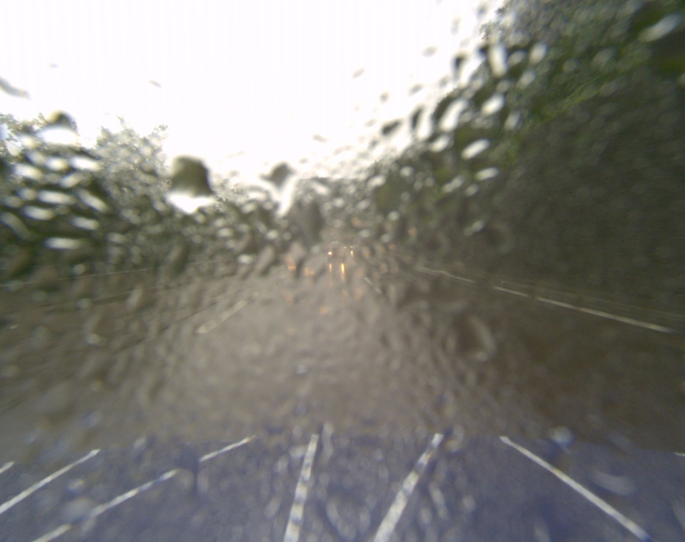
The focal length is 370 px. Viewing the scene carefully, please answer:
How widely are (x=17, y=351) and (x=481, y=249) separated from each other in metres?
17.7

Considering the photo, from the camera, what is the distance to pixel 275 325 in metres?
7.62

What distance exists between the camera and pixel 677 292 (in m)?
8.11

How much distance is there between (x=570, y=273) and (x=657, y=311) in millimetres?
3239

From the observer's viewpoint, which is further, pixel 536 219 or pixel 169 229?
pixel 169 229

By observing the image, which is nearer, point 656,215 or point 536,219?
point 656,215

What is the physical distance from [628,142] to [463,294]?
19.3 feet

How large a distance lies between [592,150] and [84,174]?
19.6 meters

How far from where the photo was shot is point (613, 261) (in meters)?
10.0

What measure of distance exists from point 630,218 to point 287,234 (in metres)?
49.8

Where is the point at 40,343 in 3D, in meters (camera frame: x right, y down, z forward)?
(-5.69, 1.36, 6.55)

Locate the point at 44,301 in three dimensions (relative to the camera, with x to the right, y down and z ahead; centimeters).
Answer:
(-817, 82, 945)

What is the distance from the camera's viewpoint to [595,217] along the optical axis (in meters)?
11.0

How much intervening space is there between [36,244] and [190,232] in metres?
12.0

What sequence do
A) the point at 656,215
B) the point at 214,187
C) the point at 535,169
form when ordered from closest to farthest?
the point at 656,215 < the point at 535,169 < the point at 214,187

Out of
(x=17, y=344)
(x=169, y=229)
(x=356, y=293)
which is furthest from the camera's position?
(x=169, y=229)

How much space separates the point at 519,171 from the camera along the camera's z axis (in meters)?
16.4

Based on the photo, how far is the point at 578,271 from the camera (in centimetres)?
1124

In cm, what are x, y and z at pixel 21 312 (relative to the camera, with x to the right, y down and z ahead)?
(-819, 103, 877)

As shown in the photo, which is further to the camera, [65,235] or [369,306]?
[65,235]

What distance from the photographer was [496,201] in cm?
1807

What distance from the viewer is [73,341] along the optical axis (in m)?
6.65

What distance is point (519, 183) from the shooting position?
16095mm
